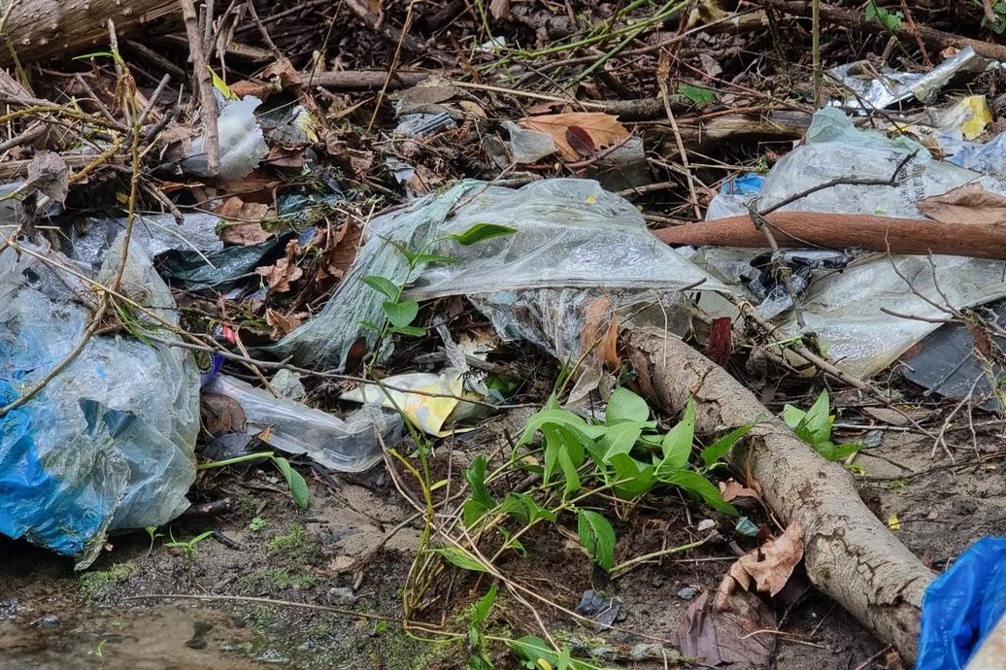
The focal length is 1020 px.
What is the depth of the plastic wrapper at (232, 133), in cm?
341.2
